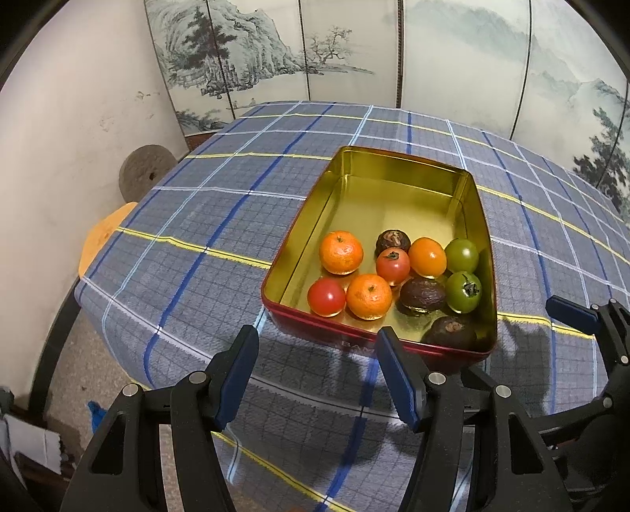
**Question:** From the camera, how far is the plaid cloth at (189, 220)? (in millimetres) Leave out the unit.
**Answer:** 299

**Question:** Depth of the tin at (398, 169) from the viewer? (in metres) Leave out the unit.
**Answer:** 0.288

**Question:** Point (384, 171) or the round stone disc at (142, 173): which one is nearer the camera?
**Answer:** point (384, 171)

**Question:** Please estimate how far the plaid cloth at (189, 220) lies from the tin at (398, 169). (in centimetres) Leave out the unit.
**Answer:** 29.2

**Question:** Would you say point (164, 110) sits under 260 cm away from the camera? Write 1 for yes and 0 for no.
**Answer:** 1

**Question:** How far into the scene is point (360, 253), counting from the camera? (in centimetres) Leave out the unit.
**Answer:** 21.4

